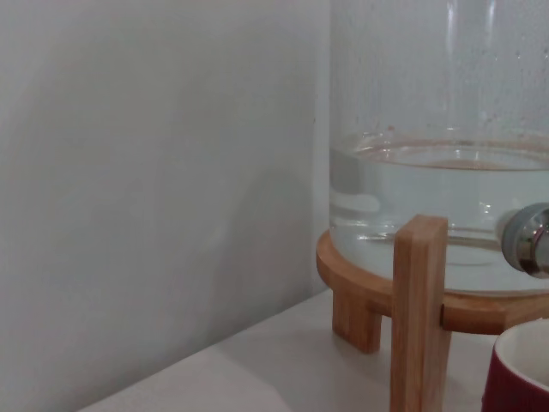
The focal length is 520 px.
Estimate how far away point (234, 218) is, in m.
0.392
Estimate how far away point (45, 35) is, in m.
0.275
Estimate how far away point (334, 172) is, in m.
0.286
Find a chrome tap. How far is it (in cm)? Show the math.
Location: (532, 241)
Opposite edges: (524, 208), (524, 271)
Apparent span = 271 - 208 = 63 px
Actual span: about 2.7 cm
Depth = focal length * actual span / apparent span = 520 * 2.7 / 63 = 22.3 cm
